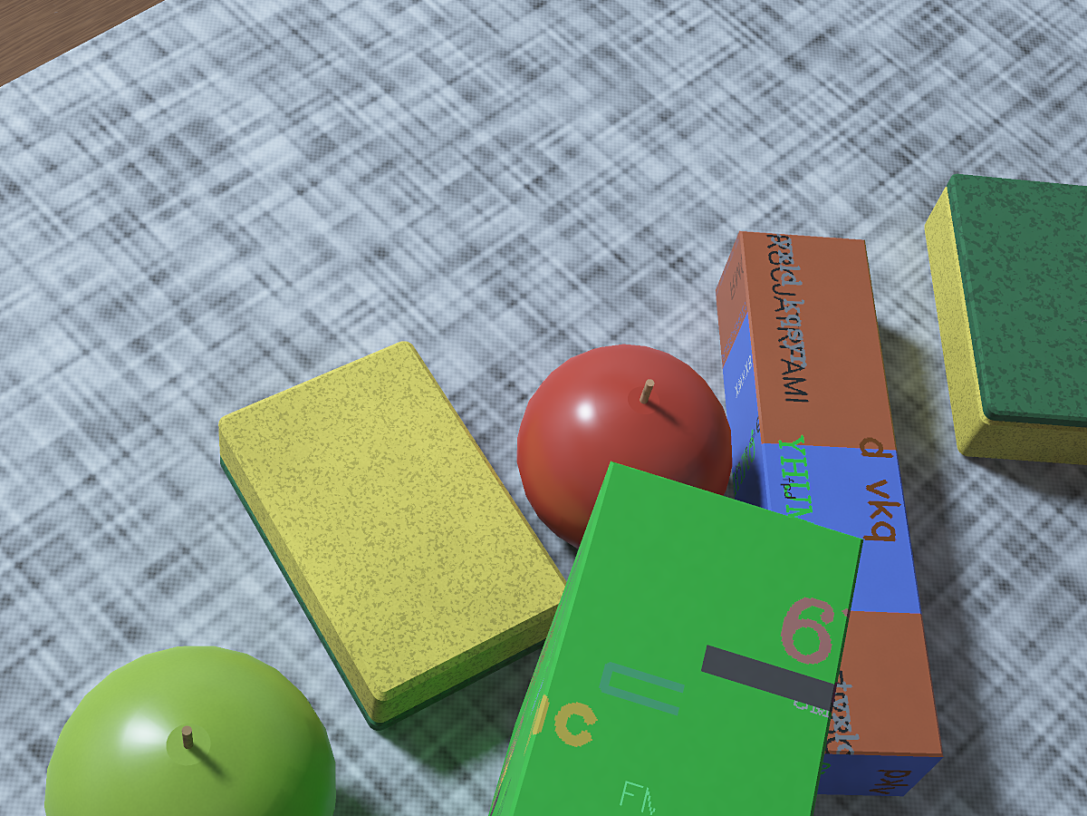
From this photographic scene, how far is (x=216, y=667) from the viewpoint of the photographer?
44.1cm

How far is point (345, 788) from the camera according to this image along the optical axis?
0.50m

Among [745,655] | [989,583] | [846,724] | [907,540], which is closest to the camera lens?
[745,655]

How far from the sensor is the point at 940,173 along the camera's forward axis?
2.158 ft

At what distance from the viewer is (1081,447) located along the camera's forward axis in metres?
0.58

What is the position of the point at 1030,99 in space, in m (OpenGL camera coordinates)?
(0.201, 0.127, -0.686)

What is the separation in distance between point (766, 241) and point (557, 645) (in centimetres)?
26.5

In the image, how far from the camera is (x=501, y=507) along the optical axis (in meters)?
0.52

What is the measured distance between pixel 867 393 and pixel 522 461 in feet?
0.39

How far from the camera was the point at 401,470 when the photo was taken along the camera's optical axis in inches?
20.56

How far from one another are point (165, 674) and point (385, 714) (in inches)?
3.16

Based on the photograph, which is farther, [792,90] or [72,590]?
[792,90]

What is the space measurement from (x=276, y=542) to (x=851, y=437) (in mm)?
188

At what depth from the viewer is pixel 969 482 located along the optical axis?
1.916 feet

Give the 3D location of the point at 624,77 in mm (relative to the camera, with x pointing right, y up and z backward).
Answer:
(32, 131, -660)

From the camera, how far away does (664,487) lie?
369mm

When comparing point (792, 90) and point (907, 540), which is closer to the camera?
point (907, 540)
